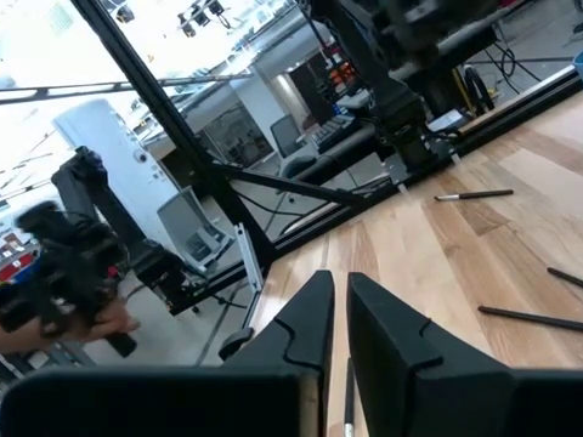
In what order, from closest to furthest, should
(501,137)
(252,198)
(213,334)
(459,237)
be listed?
(459,237)
(501,137)
(252,198)
(213,334)

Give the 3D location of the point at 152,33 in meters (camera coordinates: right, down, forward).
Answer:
(-1.738, -2.319, 4.995)

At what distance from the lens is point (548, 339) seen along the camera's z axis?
289mm

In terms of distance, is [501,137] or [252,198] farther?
[252,198]

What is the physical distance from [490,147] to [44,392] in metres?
0.748

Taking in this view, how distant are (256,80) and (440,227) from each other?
5149mm

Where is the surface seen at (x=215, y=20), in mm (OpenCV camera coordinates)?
(-967, -2539, 5083)

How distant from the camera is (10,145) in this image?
4239 mm

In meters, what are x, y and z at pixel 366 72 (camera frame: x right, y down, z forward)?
(0.130, -0.253, 0.682)

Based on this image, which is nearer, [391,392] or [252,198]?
[391,392]

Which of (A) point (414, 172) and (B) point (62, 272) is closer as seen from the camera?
(B) point (62, 272)

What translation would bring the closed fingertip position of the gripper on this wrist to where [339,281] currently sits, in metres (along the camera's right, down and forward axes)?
(0.057, 0.073, 0.472)

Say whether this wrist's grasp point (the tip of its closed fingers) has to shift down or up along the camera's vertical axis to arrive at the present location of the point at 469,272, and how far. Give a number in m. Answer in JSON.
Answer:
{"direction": "down", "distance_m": 0.038}

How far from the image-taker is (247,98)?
209.31 inches

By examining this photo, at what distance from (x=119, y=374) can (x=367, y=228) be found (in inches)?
26.31

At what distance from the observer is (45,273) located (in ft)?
1.672

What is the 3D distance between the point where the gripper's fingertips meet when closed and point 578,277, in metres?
0.311

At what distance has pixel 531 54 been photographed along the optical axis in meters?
4.371

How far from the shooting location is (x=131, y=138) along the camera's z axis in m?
3.689

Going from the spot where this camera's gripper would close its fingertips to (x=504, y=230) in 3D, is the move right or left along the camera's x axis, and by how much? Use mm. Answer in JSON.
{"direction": "right", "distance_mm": 229}

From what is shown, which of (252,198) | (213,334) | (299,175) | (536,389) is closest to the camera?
(536,389)

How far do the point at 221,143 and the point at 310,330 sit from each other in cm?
542.0

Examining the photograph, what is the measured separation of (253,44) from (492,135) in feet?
16.662

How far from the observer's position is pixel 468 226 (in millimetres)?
495

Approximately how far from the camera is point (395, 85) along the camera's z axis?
682 mm

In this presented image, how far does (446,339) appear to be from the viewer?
6.7cm

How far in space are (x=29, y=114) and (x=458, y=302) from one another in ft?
16.362
